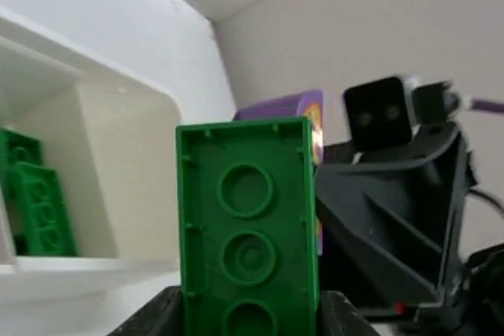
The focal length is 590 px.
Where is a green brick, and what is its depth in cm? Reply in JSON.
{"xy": [247, 220], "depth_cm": 14.3}
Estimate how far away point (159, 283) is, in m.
0.53
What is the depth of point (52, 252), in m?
0.36
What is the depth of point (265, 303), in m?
0.14
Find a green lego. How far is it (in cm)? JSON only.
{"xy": [12, 146], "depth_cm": 37.9}
